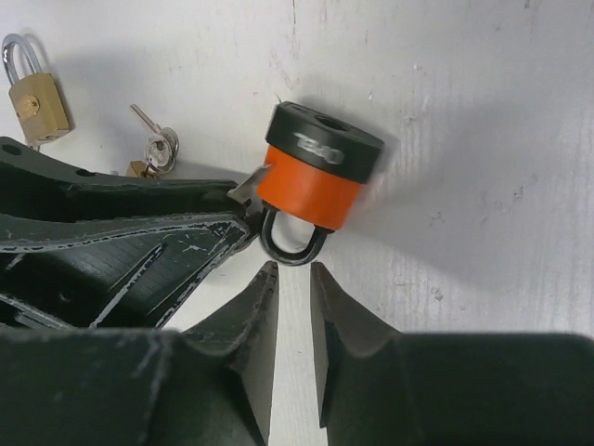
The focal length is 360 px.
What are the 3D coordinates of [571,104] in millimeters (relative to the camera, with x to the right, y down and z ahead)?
(90, -40, 118)

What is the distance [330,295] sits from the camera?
0.340 feet

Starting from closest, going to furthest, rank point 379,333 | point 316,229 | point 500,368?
point 500,368, point 379,333, point 316,229

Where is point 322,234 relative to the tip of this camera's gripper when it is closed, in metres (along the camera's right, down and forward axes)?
(0.013, -0.013, 0.018)

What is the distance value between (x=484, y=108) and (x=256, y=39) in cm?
10.5

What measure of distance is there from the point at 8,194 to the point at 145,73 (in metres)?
0.100

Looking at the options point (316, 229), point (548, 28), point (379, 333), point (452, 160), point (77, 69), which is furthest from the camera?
point (77, 69)

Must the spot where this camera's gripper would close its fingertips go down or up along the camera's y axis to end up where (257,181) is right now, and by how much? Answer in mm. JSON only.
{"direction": "up", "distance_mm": 37}

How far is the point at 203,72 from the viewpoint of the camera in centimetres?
18.8

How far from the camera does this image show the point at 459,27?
0.127m

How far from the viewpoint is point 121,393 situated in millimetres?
31

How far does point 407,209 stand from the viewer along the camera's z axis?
0.155m

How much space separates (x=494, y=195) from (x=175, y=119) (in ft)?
0.553

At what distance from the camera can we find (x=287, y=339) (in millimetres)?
210

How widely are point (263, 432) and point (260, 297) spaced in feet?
0.112

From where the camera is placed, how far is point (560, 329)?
0.452 ft

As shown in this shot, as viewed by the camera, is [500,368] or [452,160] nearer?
[500,368]

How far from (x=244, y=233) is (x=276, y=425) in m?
0.147

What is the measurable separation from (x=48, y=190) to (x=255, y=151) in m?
0.097

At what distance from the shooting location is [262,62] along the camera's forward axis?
170 millimetres

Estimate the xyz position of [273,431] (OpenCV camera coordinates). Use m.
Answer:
(-0.017, 0.138, 0.240)

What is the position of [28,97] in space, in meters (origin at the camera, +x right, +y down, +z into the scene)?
(-0.185, -0.088, 0.245)

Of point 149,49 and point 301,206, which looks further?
point 149,49

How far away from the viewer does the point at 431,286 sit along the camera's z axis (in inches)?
6.25

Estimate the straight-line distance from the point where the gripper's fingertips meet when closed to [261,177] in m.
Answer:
0.042

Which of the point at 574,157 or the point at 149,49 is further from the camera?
the point at 149,49

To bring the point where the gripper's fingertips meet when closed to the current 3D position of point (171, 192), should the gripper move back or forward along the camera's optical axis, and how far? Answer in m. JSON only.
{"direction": "forward", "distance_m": 0.026}
